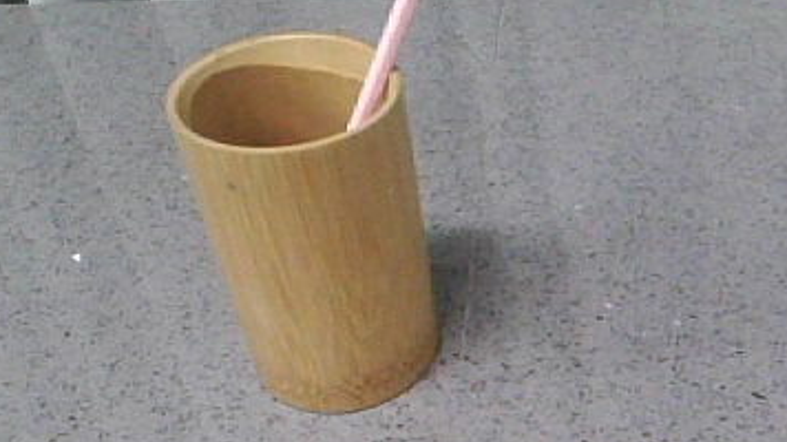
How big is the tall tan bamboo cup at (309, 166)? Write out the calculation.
True size ≈ 14.8 cm
Opposite edges: (264, 37), (390, 398)
Size in pixels = √((390 − 264)² + (398 − 37)²) = 382 px
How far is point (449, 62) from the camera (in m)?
0.644
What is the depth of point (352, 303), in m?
0.401
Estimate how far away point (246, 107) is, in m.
0.416
